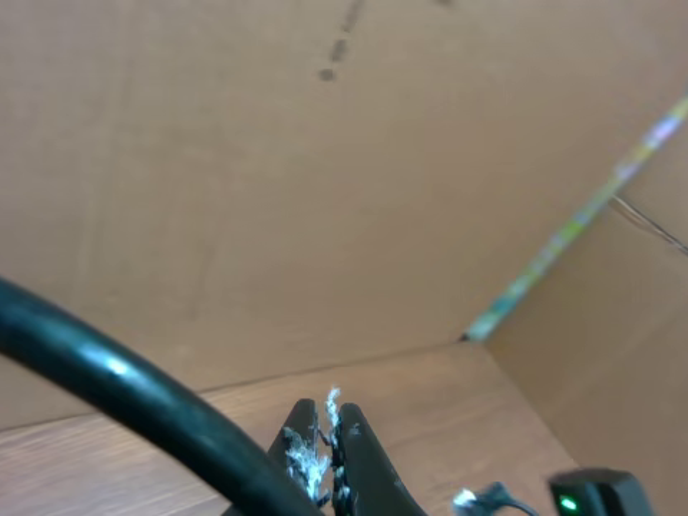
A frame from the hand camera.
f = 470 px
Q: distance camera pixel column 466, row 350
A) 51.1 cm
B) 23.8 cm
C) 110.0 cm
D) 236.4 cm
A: C
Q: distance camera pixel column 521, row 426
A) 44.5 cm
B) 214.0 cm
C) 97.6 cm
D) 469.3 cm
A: C
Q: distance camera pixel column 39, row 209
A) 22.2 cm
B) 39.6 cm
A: B
